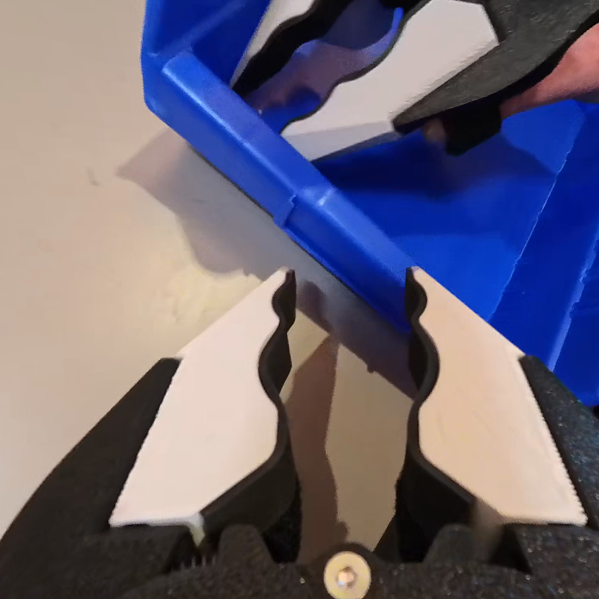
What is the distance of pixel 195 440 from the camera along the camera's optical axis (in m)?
0.08

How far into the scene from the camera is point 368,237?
0.15 m

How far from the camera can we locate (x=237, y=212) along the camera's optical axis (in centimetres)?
19.8

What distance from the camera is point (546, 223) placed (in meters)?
0.25

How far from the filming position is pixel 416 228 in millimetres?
225

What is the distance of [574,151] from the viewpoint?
282mm

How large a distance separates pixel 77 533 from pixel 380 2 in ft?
0.66

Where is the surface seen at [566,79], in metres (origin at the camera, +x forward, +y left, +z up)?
(0.148, -0.105, 0.085)

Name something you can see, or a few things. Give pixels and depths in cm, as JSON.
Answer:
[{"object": "blue plastic bin", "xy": [527, 229], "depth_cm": 25.6}]

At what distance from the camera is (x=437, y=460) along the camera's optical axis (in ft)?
0.22

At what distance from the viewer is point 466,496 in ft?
0.20

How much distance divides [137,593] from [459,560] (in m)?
0.04

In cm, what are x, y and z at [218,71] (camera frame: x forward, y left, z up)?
(17.4, 2.9, 9.0)
